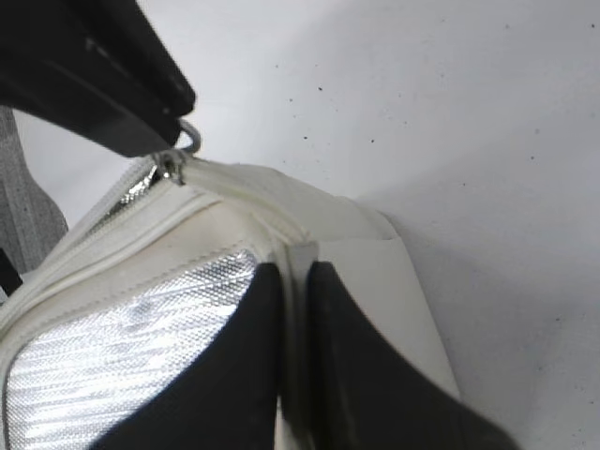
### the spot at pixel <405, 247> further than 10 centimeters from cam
yep

